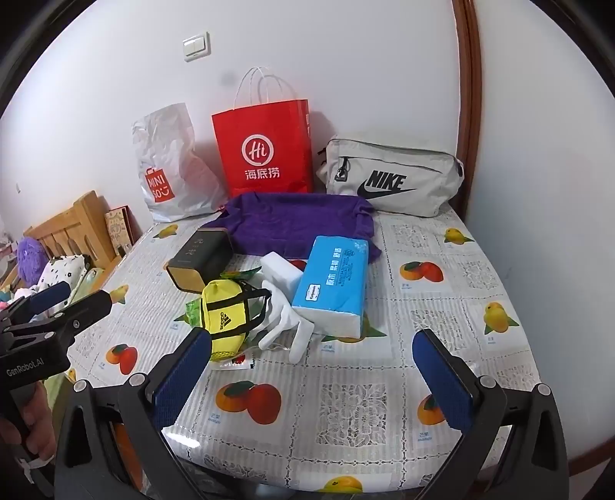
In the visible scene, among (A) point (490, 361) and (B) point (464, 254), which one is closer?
(A) point (490, 361)

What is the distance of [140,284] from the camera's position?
419 millimetres

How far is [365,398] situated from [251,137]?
0.585 m

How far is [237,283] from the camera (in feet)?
1.026

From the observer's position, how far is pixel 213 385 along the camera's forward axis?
0.259 m

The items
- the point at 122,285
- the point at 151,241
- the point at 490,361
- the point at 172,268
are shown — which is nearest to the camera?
the point at 490,361

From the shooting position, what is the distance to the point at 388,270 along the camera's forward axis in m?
0.405

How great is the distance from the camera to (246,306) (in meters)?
0.301

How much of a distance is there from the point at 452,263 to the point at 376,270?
162 mm

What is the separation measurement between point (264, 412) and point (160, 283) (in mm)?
345

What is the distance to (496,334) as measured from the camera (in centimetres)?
27.1

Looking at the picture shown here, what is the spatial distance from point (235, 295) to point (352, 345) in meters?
0.171

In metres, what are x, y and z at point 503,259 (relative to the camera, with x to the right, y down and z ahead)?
(0.525, -0.006, 0.495)

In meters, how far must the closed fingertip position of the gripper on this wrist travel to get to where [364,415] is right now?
0.174

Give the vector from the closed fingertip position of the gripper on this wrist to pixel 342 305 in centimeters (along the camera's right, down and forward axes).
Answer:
(3.5, 1.7, 15.6)

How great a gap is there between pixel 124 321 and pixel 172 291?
0.401 ft

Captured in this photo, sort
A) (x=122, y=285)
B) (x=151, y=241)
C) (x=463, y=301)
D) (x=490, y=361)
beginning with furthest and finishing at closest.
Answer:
(x=151, y=241), (x=122, y=285), (x=463, y=301), (x=490, y=361)

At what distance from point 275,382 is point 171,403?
0.743 feet

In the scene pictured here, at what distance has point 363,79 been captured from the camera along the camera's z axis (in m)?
0.508

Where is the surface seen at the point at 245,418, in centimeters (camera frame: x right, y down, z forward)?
(-8.0, 18.5, 22.6)

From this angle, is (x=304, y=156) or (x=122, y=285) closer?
(x=122, y=285)

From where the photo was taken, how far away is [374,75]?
497 mm

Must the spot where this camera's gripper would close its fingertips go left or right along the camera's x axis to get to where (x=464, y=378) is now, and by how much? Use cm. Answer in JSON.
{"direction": "right", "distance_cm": 5.1}

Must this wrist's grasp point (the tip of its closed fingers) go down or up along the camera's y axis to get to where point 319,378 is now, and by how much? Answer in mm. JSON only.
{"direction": "down", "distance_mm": 106}

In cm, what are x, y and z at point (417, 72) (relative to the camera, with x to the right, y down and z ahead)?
(30.6, -55.1, 47.1)

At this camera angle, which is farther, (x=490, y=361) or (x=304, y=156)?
(x=304, y=156)

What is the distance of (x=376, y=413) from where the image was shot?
22.2 cm
